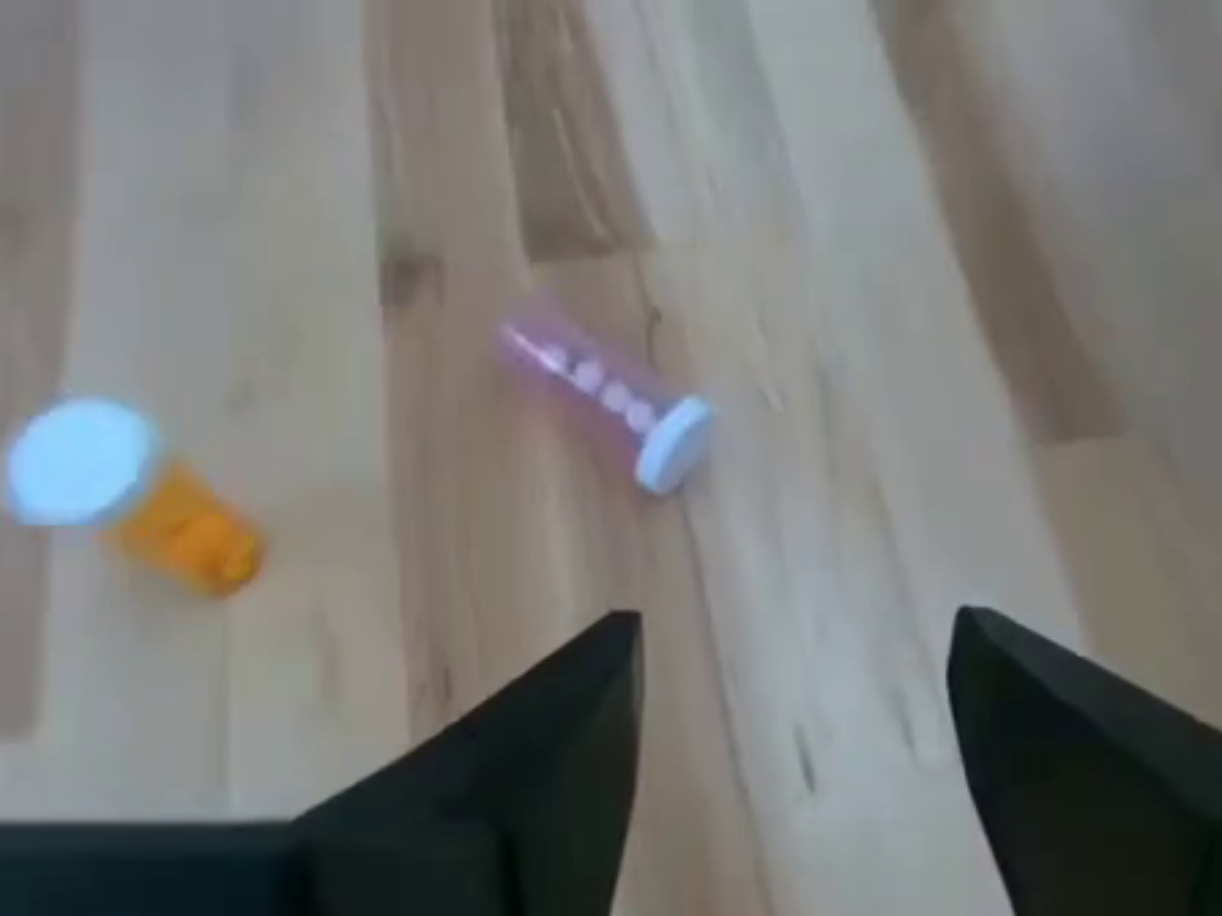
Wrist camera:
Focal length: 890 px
**Which is further off, the pink white-capped medicine bottle at <654, 422> or the orange bottle at <94, 477>?
A: the pink white-capped medicine bottle B: the orange bottle**
A

